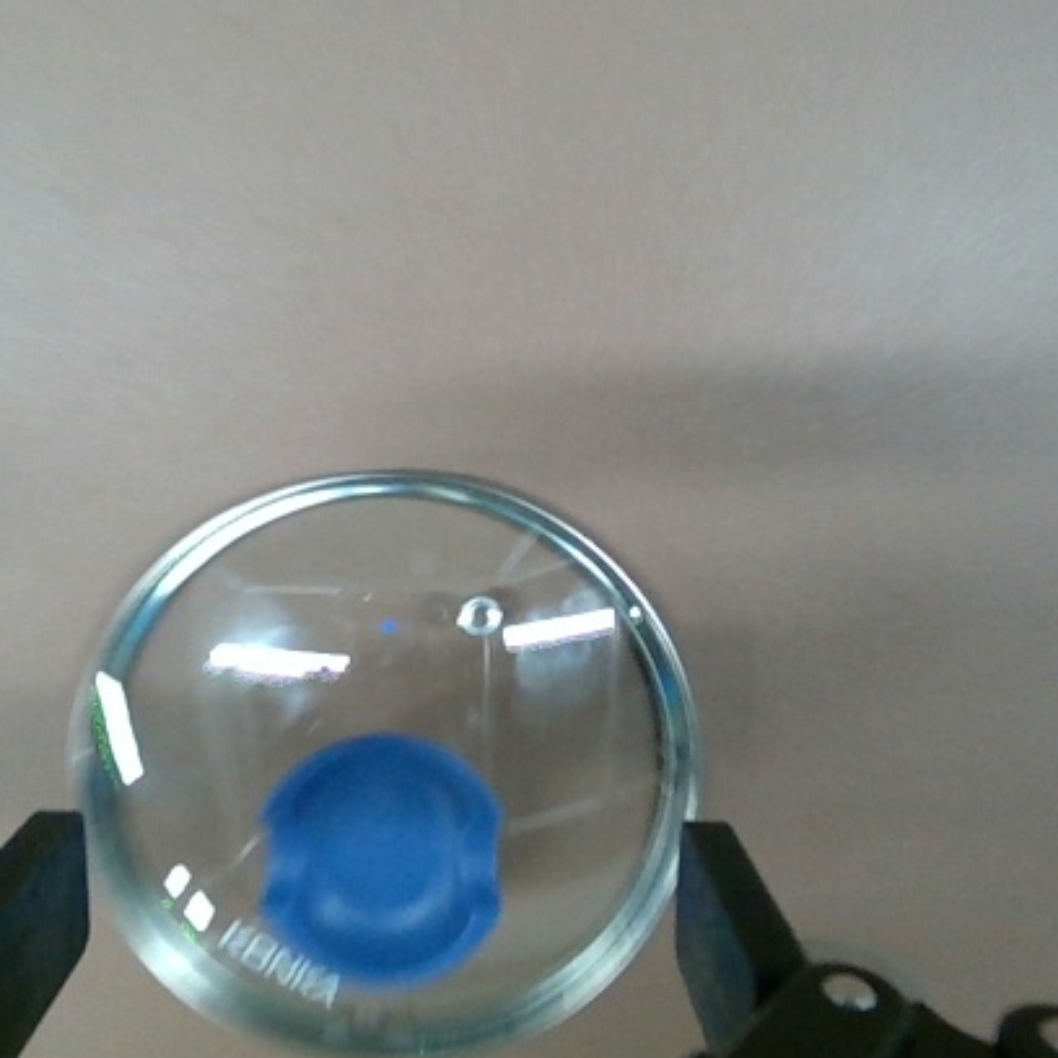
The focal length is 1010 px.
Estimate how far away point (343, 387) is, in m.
0.27
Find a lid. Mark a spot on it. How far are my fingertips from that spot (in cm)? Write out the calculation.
Where the fingertips would meet: at (383, 876), depth: about 16.4 cm
Lid: at (382, 737), depth: about 23.2 cm
Forward = object depth - fingertip depth = 23.2 - 16.4 = 6.8 cm
Right of the fingertips: about -0.4 cm
Down from the fingertips: about -0.6 cm
Distance = sqrt(forward^2 + right^2 + down^2) = sqrt(6.8^2 + (-0.4)^2 + (-0.6)^2) = 6.8 cm
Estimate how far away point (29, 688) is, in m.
0.28
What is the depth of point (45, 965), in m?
0.14
